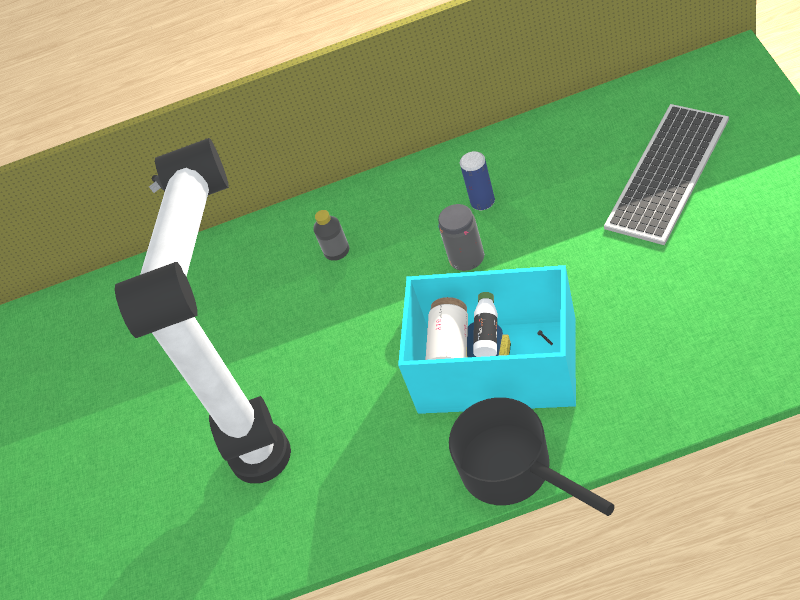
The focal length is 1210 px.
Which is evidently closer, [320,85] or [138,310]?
[138,310]

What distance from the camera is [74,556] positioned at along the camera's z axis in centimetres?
229.9

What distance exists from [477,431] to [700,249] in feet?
1.919

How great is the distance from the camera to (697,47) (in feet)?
8.919

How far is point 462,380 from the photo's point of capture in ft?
7.247

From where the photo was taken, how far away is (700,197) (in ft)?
8.114

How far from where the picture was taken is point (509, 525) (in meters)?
2.908

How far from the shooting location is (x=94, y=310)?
8.725 feet

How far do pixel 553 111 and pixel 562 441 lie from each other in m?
0.840

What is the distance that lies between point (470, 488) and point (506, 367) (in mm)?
225

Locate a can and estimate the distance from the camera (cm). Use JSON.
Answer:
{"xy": [477, 180], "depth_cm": 250.3}

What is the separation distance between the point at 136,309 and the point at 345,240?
31.05 inches

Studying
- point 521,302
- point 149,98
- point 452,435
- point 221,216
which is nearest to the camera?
point 452,435

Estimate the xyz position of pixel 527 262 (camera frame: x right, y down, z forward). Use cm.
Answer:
(26.0, -7.6, 247.3)

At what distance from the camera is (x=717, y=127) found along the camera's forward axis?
2.551m

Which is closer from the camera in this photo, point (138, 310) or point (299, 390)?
point (138, 310)

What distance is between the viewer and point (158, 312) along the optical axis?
1858mm

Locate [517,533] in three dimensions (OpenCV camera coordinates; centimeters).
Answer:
(28.0, 55.6, 289.2)
